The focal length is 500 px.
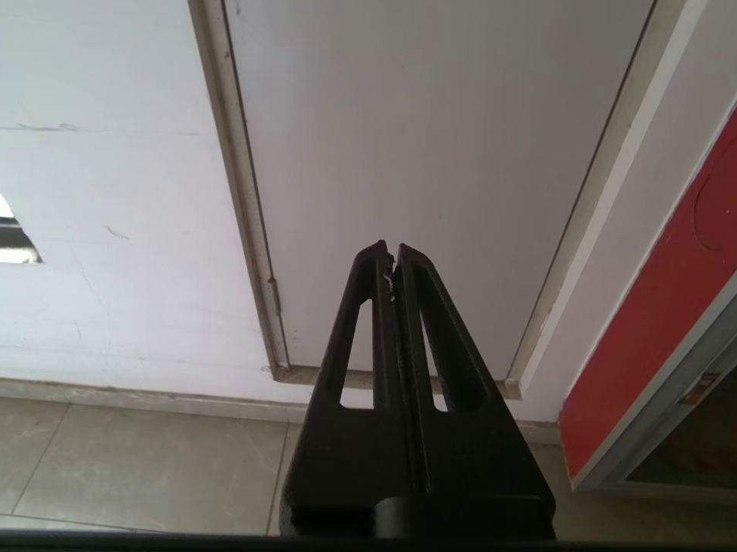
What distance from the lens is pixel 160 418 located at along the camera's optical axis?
1.26 m

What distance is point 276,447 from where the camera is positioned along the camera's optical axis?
48.03 inches

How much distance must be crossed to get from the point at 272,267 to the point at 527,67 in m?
0.54

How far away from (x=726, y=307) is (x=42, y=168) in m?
0.98

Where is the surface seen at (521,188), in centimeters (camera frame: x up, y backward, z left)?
(13.2, -76.5, -23.1)

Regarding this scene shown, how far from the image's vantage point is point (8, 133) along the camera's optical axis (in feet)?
2.37

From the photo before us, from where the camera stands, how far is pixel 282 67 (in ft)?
2.15

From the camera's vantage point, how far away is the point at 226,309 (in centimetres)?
97.6

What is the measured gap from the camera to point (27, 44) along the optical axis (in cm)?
62.5

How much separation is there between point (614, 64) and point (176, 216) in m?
0.67

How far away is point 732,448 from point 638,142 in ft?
1.86

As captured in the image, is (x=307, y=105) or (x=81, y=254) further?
(x=81, y=254)

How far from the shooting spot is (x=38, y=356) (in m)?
1.16

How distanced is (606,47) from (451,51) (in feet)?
0.61

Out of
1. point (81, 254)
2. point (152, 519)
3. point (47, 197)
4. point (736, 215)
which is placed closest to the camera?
point (736, 215)

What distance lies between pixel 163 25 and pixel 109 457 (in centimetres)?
103.2

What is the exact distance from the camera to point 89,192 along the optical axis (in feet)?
2.59

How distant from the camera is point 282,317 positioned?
3.386ft

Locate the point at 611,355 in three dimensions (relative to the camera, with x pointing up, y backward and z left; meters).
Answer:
(-0.139, -0.889, -0.426)

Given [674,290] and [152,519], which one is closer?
[674,290]

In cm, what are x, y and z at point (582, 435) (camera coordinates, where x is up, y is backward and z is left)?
(-31.4, -98.8, -41.8)

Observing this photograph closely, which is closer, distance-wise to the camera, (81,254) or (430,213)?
(430,213)

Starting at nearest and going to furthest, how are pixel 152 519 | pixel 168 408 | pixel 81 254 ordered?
pixel 81 254 < pixel 152 519 < pixel 168 408
